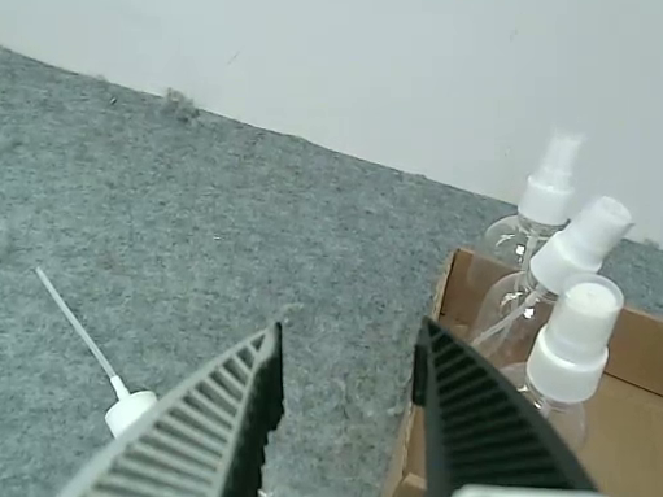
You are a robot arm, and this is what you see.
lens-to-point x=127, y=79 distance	48 cm
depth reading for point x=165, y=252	35 cm
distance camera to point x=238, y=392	10 cm
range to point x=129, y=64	47 cm
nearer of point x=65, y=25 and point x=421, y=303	point x=421, y=303
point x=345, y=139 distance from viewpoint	48 cm
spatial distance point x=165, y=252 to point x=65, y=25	24 cm
